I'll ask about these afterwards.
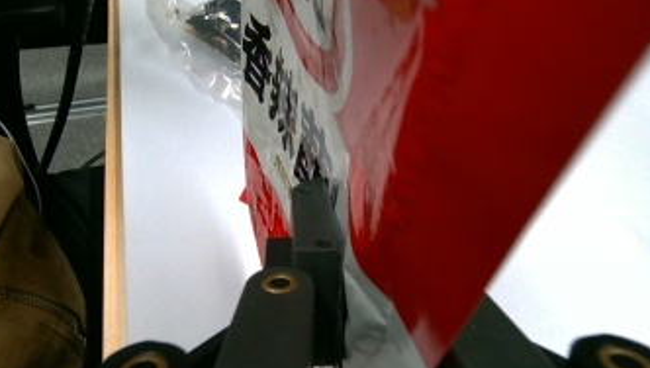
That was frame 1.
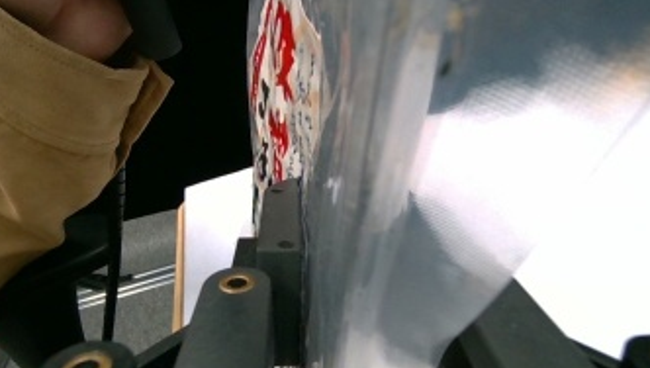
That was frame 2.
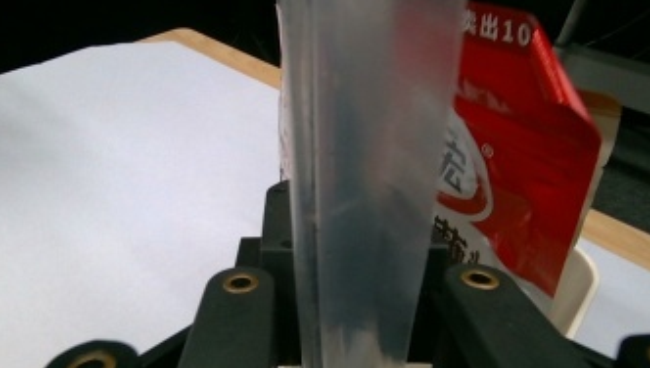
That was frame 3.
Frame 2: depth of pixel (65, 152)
26.4 cm

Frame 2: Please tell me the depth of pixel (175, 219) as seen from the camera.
154.1 cm

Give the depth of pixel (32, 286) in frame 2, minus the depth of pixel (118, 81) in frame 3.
-20.8 cm

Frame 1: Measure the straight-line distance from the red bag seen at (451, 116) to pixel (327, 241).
4.0 cm

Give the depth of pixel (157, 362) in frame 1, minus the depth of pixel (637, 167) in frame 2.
-31.0 cm

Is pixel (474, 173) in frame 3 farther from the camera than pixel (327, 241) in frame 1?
yes

